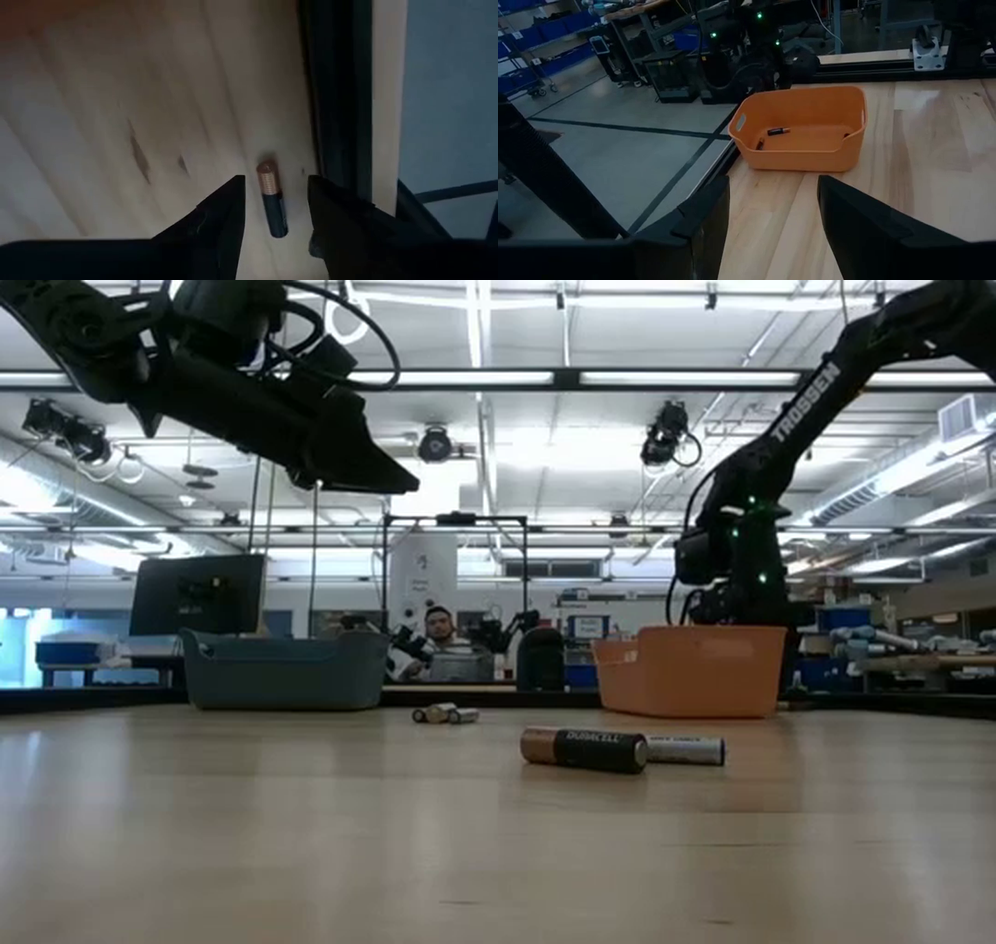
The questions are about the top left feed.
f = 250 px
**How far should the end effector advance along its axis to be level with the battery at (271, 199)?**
Approximately 0.014 m.

